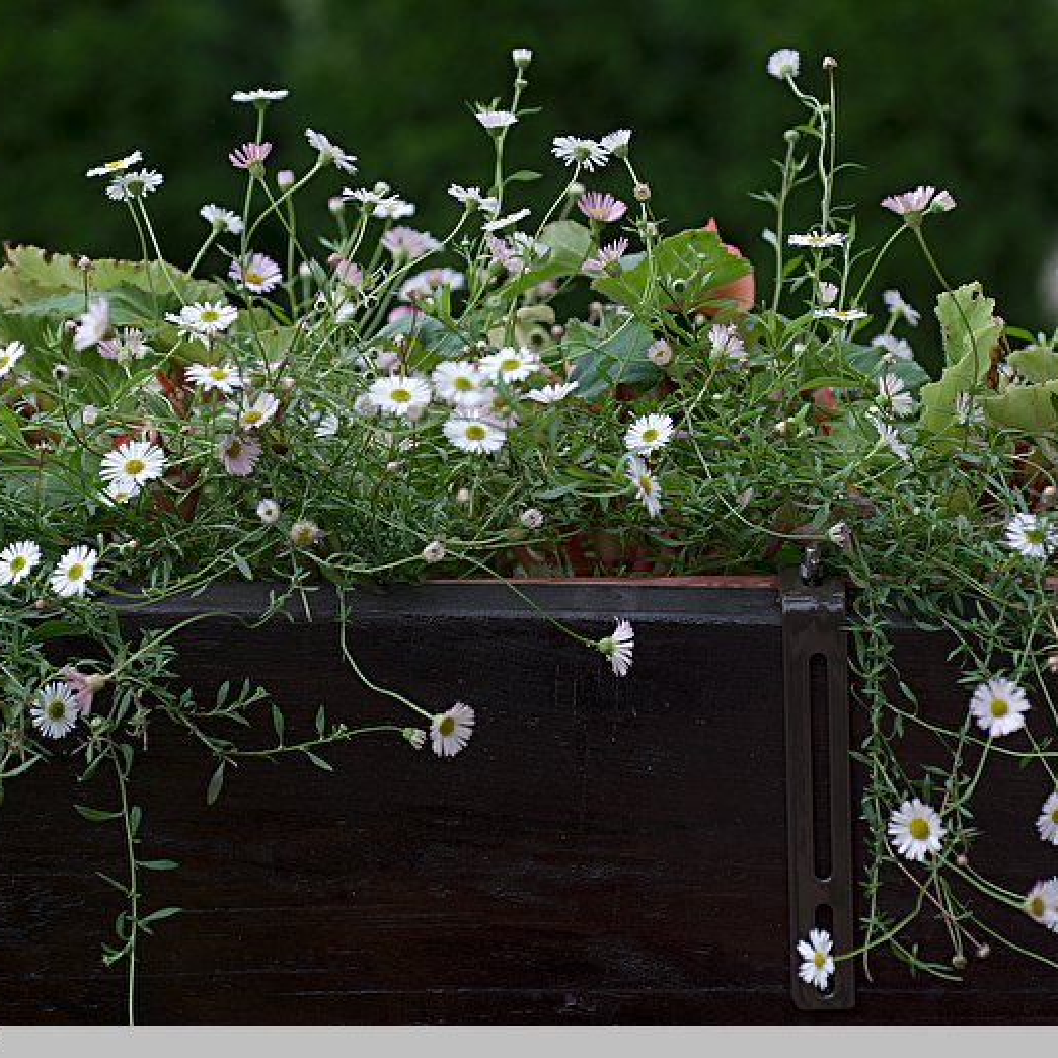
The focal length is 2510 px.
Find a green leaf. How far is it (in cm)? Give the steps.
Location: (961, 355)
Edge pixels: (935, 434), (979, 284)
Size in the image = sqrt((979 - 935)^2 + (434 - 284)^2) = 156 px
Physical size: about 6.5 cm
Depth = focal length * physical size / size in the image = 2510 * 6.5 / 156 = 104.6 cm
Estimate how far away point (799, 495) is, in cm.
101.8
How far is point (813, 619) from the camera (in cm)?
97.4
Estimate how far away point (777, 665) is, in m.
0.98
